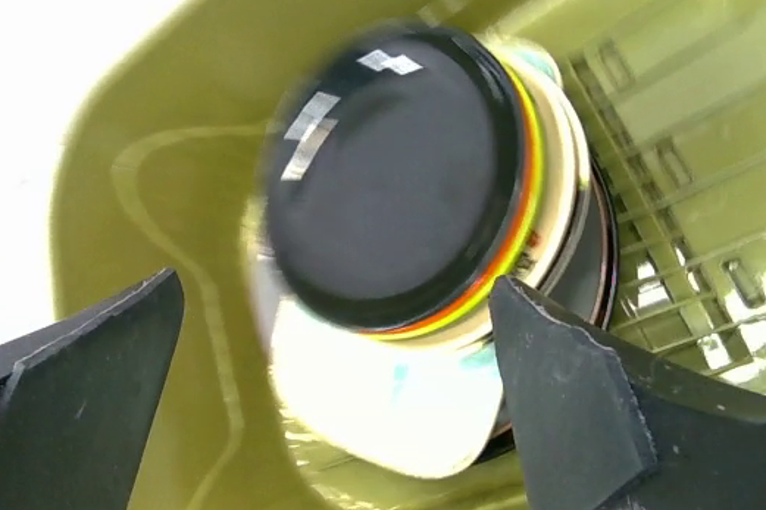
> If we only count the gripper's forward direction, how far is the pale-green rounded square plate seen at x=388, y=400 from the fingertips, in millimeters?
31
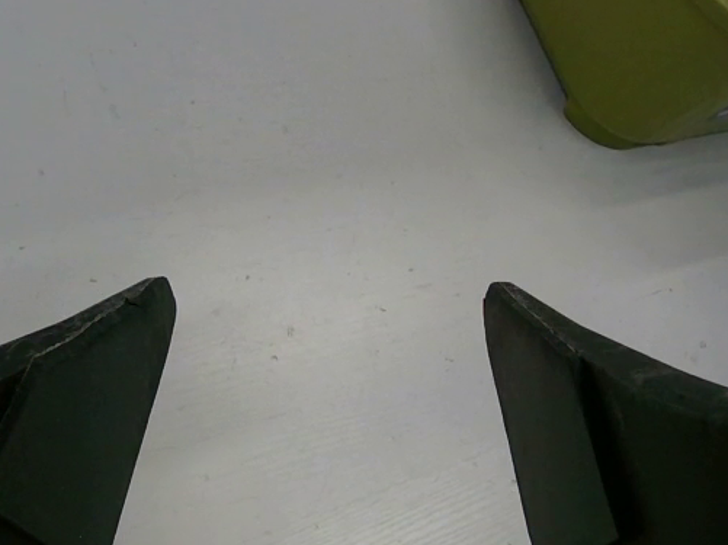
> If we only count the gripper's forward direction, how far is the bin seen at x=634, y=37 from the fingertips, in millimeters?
287
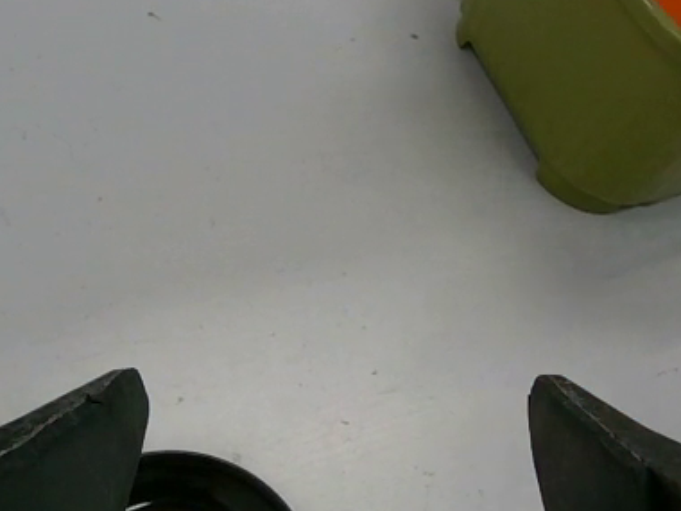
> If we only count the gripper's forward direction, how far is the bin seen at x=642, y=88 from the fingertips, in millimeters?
292
